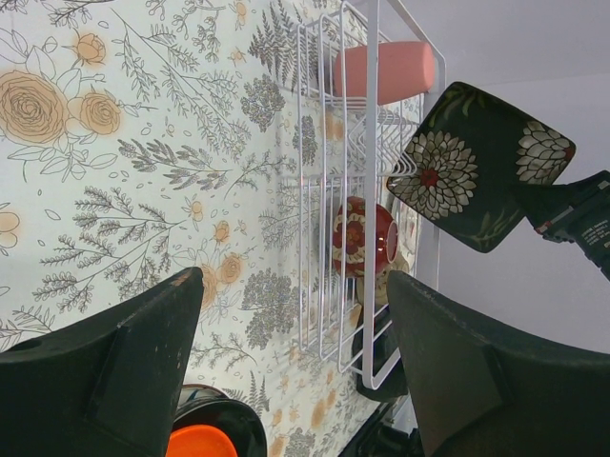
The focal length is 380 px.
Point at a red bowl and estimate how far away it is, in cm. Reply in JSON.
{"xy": [386, 230], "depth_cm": 48.2}
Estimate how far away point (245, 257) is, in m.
0.379
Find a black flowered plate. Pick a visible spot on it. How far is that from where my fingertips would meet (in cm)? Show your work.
Where the fingertips would meet: at (294, 277), depth ≈ 14.9 cm
Black flowered plate: at (477, 147), depth ≈ 53.5 cm
Forward = object depth - fingertip depth = 53.5 - 14.9 = 38.6 cm
Right of the fingertips ≈ 26.2 cm
Down from the fingertips ≈ -14.0 cm
Distance = √(forward² + right² + down²) = √(38.6² + 26.2² + (-14.0)²) = 48.7 cm
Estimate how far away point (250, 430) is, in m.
0.327
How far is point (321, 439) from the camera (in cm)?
55.9
